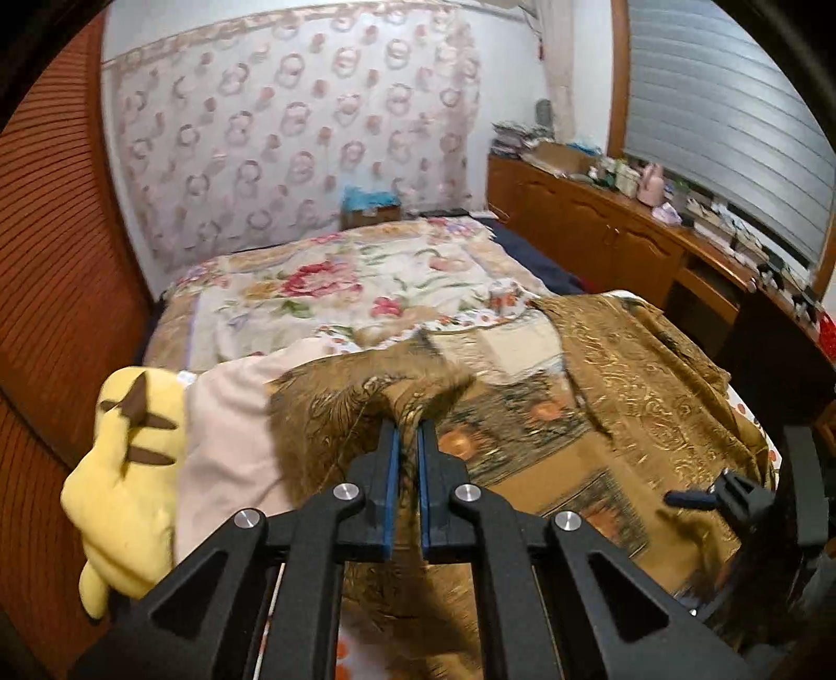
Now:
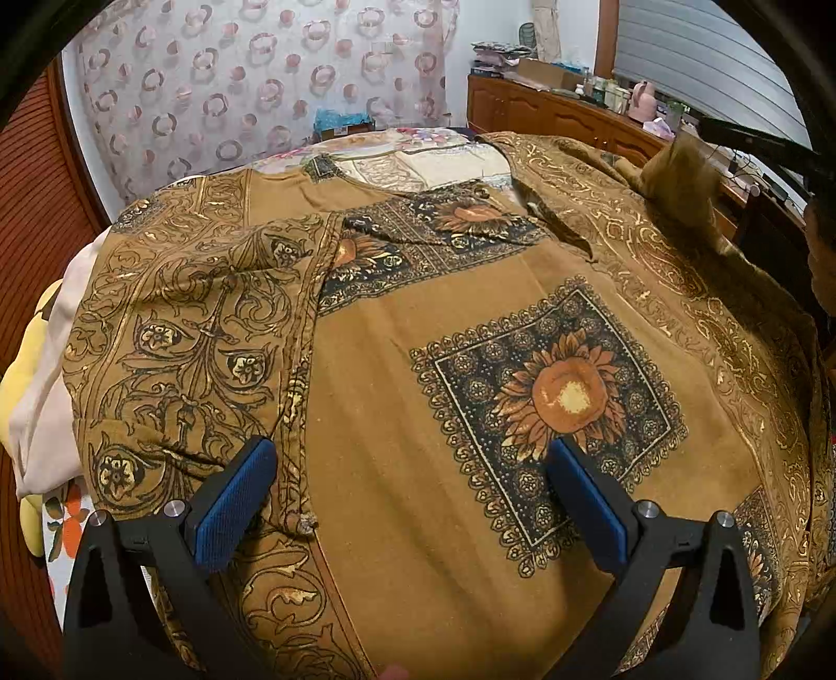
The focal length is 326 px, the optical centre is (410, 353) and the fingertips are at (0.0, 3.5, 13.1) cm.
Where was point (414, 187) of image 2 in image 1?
[498, 378]
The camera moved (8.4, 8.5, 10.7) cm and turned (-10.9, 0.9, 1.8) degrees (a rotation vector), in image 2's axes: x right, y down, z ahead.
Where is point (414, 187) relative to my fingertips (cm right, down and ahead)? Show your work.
Same point in image 1: (498, 378)
Lens distortion: too large to triangulate
Depth ~ 22.4 cm
Right of the camera ~ 0.3 cm
Down from the camera ~ -12.5 cm
Offset = (right, down, depth) - fingertips = (0.3, -12.5, 22.4) - (0.0, 3.5, 13.1) = (0.3, -16.0, 9.3) cm
Would the fingertips close on that exact spot? no
